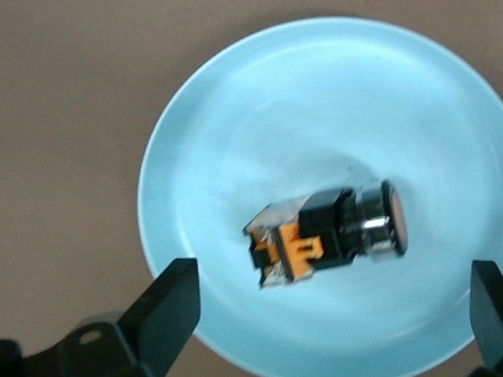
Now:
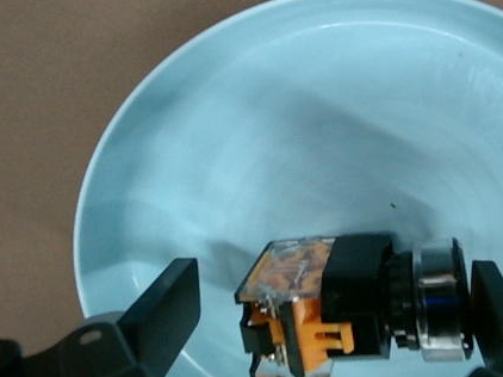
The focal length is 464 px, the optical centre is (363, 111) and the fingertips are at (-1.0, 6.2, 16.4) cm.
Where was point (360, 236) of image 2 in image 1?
[327, 191]
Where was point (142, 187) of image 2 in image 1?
[179, 172]
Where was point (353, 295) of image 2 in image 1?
[318, 219]
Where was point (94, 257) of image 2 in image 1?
[152, 220]
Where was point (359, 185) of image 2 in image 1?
[324, 155]
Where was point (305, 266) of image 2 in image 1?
[290, 210]
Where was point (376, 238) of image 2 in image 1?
[338, 190]
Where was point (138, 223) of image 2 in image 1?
[179, 197]
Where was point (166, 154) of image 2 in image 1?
[193, 147]
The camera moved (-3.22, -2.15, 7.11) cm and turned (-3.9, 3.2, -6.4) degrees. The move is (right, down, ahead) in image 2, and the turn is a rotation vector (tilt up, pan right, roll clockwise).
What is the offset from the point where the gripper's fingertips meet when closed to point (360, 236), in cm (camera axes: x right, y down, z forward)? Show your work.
In image 1: (327, 191)
Lens distortion: small
With the camera's turn undone = (327, 191) rotated by (3.9, -3.2, 6.4) degrees = (294, 153)
Disparity in y = 153 - 236 = -83 px
Pixels from centre = 153 - 111 = 42 px
Depth = (focal length · move down - pixels from centre · move ahead) / disparity = (464 · (-2.15) - 42 · 7.11) / (-83) = (-997.6 - 298.62) / (-83) = -1296.22 / (-83) = 15.6 cm
Right of the camera = (x - centre x) · depth / focal length = (360 - 363) · 15.6 / 464 = -0.1 cm
Down from the camera = (y - centre y) · depth / focal length = (236 - 111) · 15.6 / 464 = 4.2 cm
Offset = (right, down, depth) - fingertips = (-0.1, 4.2, 15.6) - (-1.0, 6.2, 16.4) = (0.9, -2.0, -0.8) cm
Between the fingers? no
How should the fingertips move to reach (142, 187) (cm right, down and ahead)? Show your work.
In image 1: (179, 172)
Lens distortion: small
With the camera's turn undone = (179, 172) rotated by (3.9, -3.2, 6.4) degrees = (145, 119)
Disparity in y = 119 - 187 = -68 px
Pixels from centre = 119 - 111 = 8 px
Depth = (focal length · move down - pixels from centre · move ahead) / disparity = (464 · (-2.15) - 8 · 7.11) / (-68) = (-997.6 - 56.88) / (-68) = -1054.48 / (-68) = 15.5 cm
Right of the camera = (x - centre x) · depth / focal length = (142 - 363) · 15.5 / 464 = -7.4 cm
Down from the camera = (y - centre y) · depth / focal length = (187 - 111) · 15.5 / 464 = 2.5 cm
Offset = (right, down, depth) - fingertips = (-7.4, 2.5, 15.5) - (-1.0, 6.2, 16.4) = (-6.4, -3.7, -0.9) cm
Between the fingers? no
